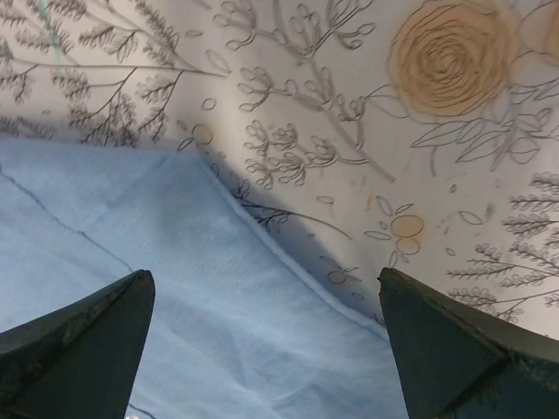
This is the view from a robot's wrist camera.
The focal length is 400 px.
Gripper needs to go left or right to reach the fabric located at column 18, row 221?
left

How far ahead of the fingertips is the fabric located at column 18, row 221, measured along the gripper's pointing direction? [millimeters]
59 mm

